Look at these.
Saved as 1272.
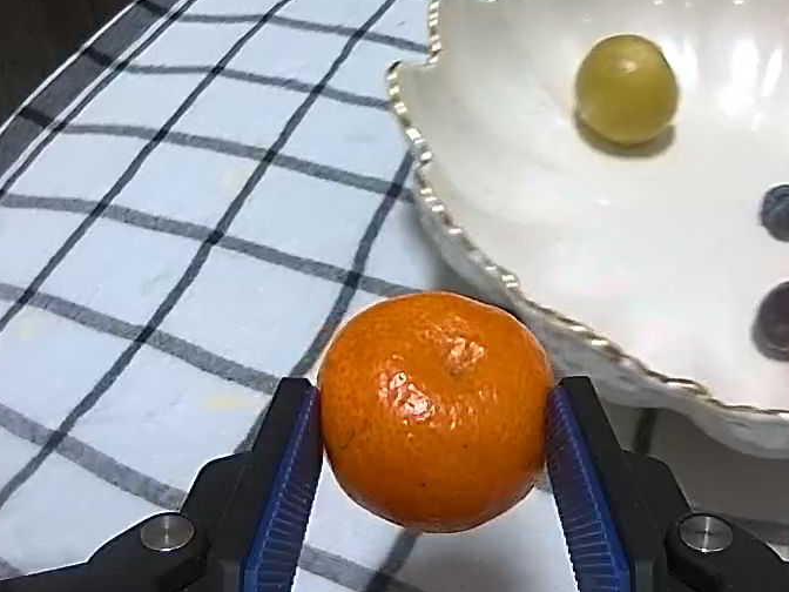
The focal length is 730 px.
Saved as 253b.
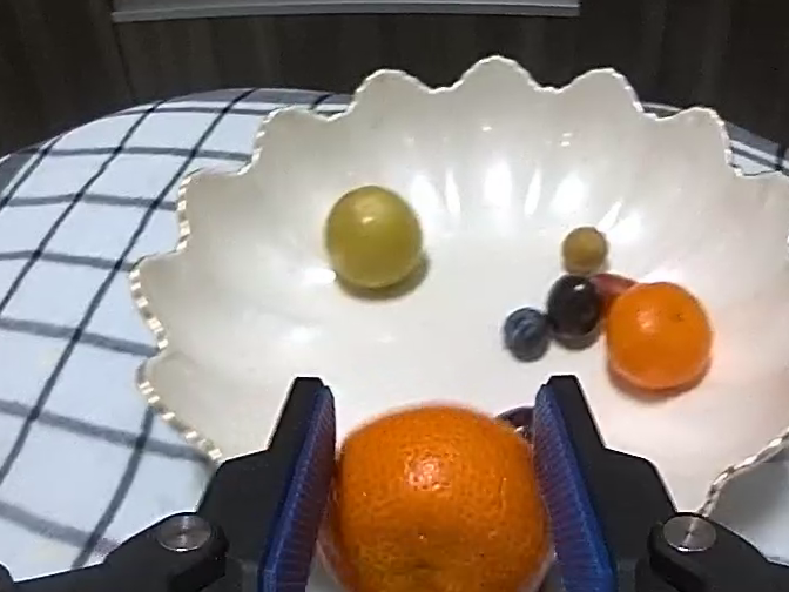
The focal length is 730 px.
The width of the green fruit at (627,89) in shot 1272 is 1.8 in.
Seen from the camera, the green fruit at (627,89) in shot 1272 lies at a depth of 11.7 in.
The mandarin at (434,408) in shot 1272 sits 4.3 in from the camera.
